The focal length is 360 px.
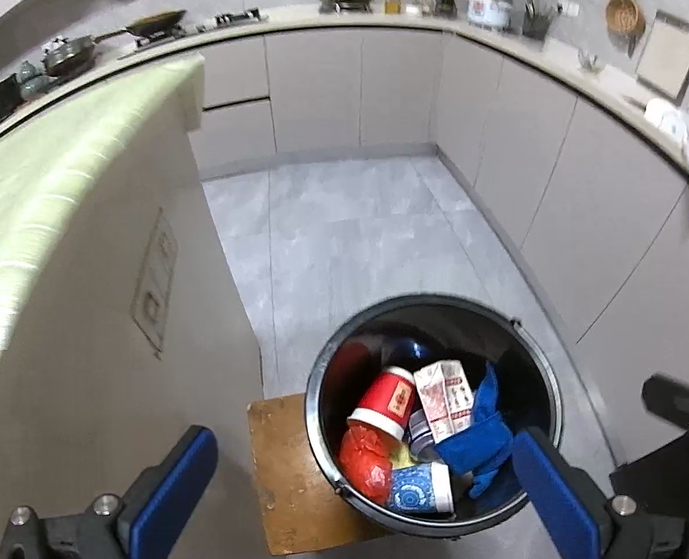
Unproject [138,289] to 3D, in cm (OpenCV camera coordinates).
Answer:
(-21.4, 0.4, 32.4)

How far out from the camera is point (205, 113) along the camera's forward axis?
145.0 cm

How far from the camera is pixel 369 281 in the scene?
4.066 feet

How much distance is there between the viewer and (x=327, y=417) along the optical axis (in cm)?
31.1

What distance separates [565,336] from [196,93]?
1209mm

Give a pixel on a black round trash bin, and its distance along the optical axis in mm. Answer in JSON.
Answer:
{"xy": [546, 380], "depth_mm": 284}

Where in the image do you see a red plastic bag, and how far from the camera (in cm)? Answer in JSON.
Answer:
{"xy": [366, 458], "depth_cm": 32.8}

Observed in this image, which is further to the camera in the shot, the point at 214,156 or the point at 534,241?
the point at 214,156

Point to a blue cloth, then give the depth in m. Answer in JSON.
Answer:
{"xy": [479, 441], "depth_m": 0.304}

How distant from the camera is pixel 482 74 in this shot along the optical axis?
117.5 centimetres

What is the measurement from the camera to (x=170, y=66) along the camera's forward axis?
423mm

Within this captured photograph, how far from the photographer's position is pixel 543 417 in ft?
0.897

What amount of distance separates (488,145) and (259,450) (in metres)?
1.340

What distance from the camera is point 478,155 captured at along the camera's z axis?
1.380 metres

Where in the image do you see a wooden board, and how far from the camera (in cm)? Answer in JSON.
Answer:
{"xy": [297, 490], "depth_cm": 42.9}

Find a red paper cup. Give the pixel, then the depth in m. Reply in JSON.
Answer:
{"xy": [387, 403], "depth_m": 0.361}

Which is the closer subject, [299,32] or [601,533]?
[601,533]

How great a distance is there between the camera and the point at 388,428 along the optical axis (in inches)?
13.52

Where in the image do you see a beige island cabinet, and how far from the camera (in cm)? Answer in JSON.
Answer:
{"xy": [59, 351], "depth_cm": 15.8}

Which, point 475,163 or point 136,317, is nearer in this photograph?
point 136,317

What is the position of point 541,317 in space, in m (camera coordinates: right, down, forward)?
(0.704, 0.119, 1.128)

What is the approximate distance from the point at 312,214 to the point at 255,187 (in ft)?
1.255

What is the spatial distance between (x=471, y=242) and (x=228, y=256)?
97.4cm
